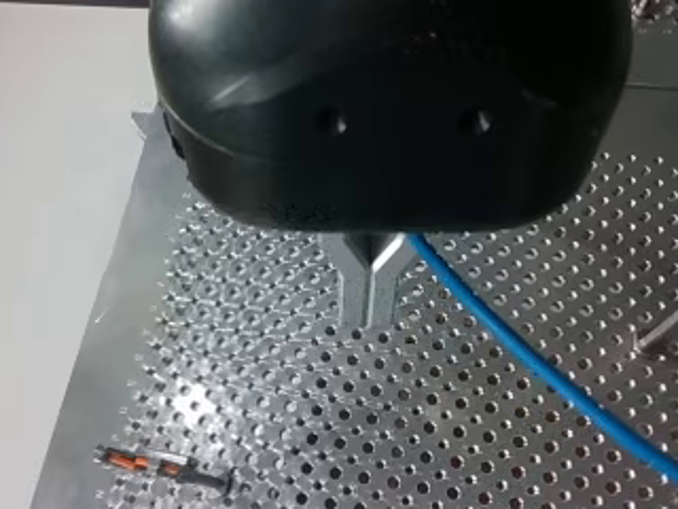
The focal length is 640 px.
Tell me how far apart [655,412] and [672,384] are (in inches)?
0.91

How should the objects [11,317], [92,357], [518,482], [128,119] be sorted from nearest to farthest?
[518,482] → [92,357] → [11,317] → [128,119]

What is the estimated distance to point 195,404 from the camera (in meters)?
0.469

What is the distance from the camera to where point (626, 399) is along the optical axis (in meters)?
0.444

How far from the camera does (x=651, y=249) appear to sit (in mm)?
486

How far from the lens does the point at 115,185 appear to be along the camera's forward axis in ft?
1.878

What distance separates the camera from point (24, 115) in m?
0.622

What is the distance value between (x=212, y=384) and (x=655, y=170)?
376mm

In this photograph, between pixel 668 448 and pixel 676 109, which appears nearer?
pixel 668 448

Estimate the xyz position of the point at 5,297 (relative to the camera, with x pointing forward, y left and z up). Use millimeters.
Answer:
(537, 283, -37)

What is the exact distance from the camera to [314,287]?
497 mm

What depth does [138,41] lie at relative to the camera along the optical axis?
2.148 feet

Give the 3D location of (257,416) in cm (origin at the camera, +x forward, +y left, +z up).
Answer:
(46.1, 5.9, -11.7)

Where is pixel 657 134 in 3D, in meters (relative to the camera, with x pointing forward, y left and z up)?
(0.523, -0.252, 0.094)

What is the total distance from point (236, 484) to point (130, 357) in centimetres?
12.8

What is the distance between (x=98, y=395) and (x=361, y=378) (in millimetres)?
198

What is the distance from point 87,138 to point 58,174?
0.044 m

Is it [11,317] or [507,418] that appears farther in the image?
[11,317]

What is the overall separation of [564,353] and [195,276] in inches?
11.11

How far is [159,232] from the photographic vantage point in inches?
20.83

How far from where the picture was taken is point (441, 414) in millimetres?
453

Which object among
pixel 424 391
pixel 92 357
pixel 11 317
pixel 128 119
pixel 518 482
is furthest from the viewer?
pixel 128 119

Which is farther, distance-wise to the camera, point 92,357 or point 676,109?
point 676,109
